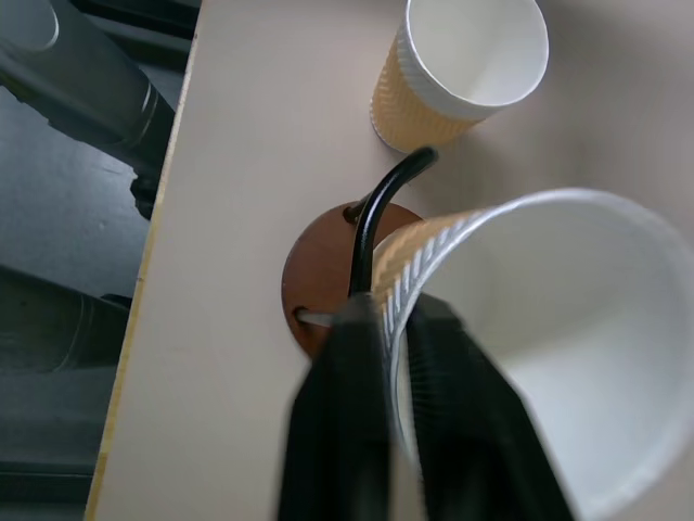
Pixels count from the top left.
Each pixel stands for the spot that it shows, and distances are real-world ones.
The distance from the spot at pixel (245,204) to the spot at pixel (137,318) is 9.2 cm.
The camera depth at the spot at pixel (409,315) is 8.0 cm.
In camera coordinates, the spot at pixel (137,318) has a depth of 24.9 cm.
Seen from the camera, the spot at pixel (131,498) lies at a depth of 24.3 cm.
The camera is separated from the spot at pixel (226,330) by 25.9 cm.
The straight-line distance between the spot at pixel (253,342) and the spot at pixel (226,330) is 1.8 cm.
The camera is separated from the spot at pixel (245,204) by 26.6 cm.
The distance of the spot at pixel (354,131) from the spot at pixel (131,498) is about 26.0 cm.
